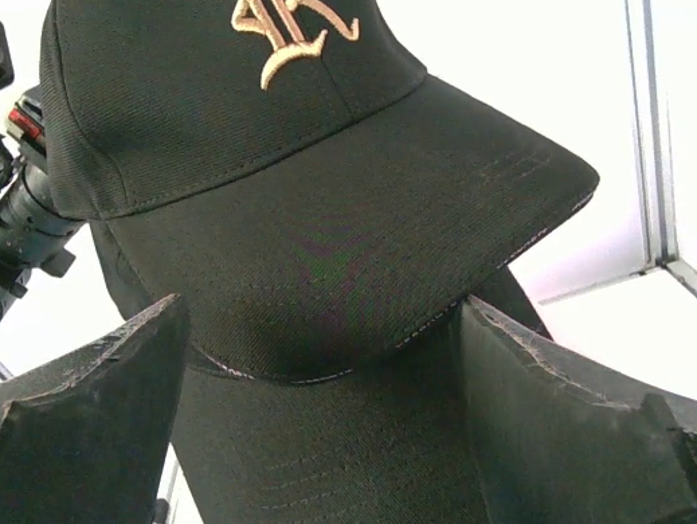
Q1. Which one is less deep in the scene, the spot at column 15, row 336 or the spot at column 395, row 141?
A1. The spot at column 395, row 141

Q2. Which one is less deep in the scene, the spot at column 575, row 136 or the spot at column 473, row 329?
A2. The spot at column 473, row 329

Q3. Which one is less deep in the scene, the spot at column 187, row 449 or the spot at column 665, row 523?
A3. The spot at column 665, row 523

